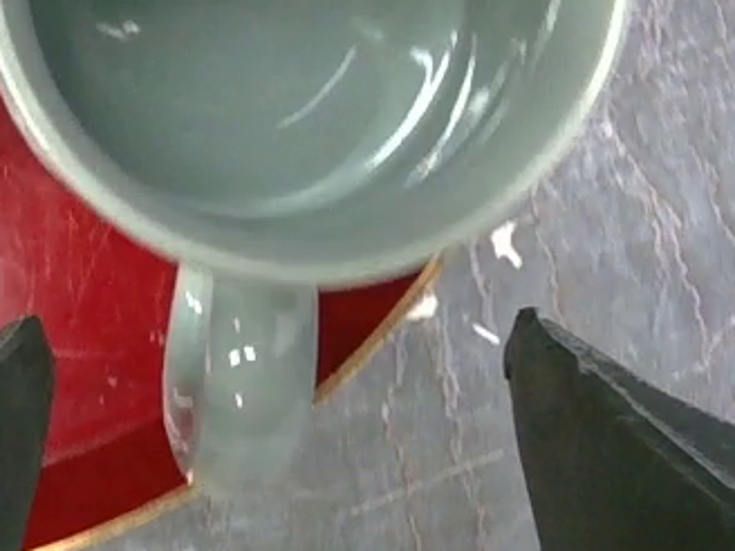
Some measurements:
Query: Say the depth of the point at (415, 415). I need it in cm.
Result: 24.0 cm
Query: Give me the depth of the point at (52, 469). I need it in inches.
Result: 8.4 in
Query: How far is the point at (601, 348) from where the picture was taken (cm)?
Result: 24.9 cm
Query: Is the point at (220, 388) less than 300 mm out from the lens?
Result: yes
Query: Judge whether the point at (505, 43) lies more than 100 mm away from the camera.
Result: yes
